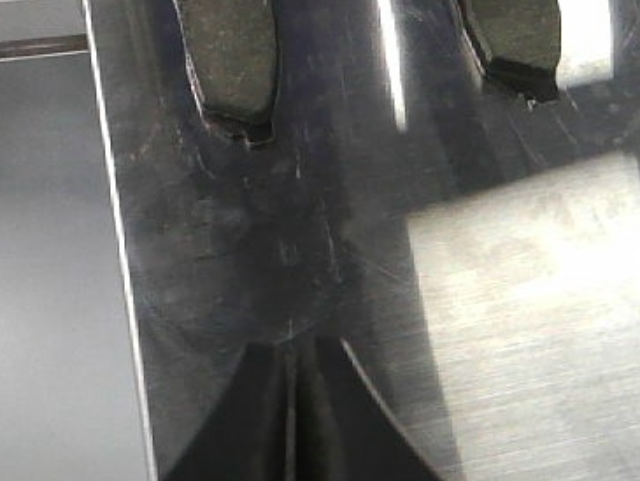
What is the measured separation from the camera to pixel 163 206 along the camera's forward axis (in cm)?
29.4

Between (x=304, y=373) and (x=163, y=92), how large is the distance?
0.221 metres

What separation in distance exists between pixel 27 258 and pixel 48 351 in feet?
0.421

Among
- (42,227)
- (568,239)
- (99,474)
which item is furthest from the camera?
(42,227)

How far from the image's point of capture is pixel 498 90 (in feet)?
1.047

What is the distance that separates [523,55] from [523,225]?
6.1 centimetres

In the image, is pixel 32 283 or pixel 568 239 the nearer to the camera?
pixel 568 239

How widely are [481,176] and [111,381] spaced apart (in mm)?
860

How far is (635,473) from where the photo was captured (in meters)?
0.278

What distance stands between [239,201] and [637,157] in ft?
0.466

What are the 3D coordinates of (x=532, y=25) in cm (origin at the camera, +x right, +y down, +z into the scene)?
(7.7, -7.8, 31.4)

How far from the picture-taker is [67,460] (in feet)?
3.442

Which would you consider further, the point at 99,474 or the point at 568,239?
the point at 99,474

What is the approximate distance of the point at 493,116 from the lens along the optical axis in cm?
31.6

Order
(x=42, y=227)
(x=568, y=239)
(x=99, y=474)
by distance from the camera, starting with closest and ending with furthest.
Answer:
(x=568, y=239)
(x=99, y=474)
(x=42, y=227)

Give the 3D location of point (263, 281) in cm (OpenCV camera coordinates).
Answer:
(-1.9, 1.4, 28.8)

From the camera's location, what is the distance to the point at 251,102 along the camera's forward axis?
0.975 ft

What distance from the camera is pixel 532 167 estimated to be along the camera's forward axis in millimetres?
310

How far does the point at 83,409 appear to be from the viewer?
107.0cm

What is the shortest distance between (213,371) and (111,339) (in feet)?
2.817

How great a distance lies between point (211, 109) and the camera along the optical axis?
0.301 m

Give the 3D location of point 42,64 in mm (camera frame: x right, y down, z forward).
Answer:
(-400, -254, 1234)

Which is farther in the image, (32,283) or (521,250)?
(32,283)
